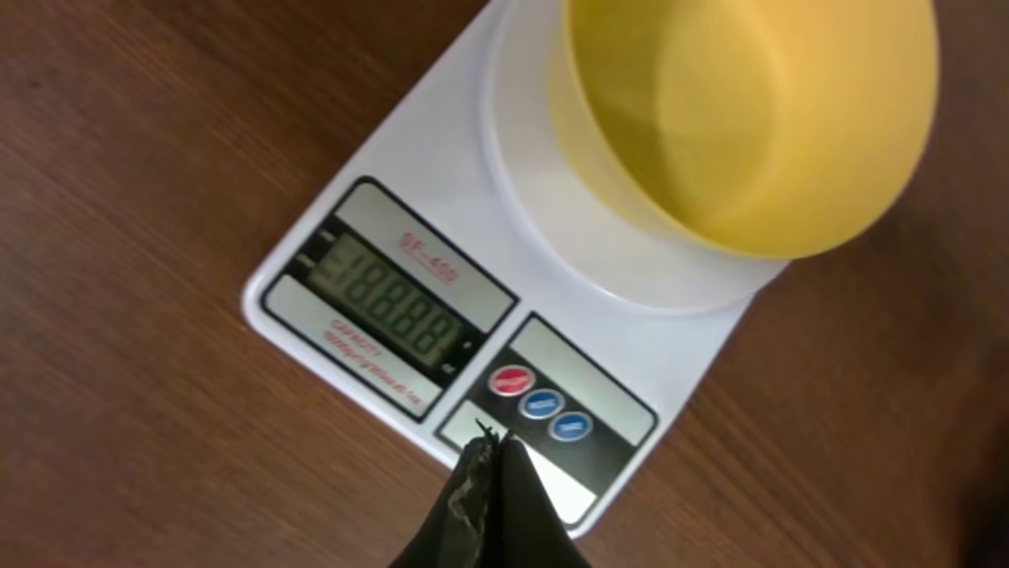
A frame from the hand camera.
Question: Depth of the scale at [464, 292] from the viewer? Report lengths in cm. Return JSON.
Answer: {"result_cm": 17.7}

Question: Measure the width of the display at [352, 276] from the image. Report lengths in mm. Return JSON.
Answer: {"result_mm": 20}

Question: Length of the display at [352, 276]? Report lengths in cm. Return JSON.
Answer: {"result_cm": 5.1}

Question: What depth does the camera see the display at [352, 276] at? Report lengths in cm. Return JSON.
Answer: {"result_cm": 16.9}

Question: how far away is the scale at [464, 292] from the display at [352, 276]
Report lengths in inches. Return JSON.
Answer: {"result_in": 1.5}

